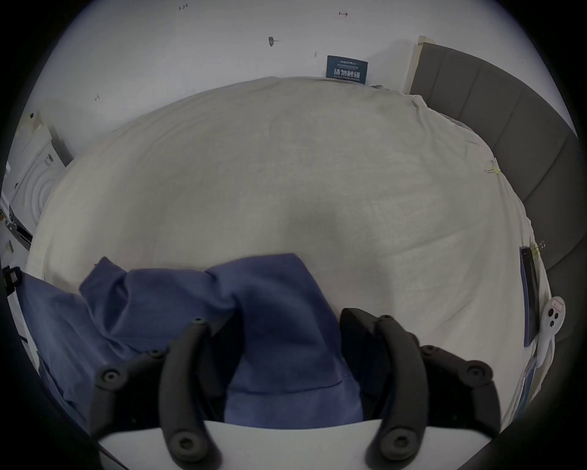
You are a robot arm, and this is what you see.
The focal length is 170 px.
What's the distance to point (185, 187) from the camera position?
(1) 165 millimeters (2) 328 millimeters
1
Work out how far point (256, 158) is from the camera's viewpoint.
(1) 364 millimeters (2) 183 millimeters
2
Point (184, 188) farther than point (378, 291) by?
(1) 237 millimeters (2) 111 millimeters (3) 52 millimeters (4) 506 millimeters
3
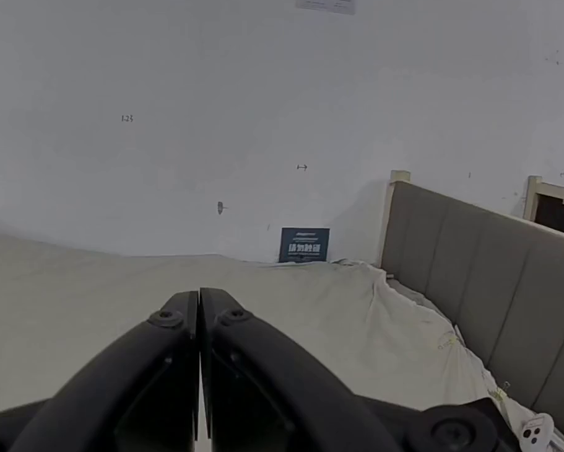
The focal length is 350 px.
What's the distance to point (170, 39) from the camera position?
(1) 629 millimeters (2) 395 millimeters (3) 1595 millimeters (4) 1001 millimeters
4
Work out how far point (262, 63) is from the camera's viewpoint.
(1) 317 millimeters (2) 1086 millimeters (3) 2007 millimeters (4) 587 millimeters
2
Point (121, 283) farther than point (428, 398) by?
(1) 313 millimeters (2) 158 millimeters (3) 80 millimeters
1
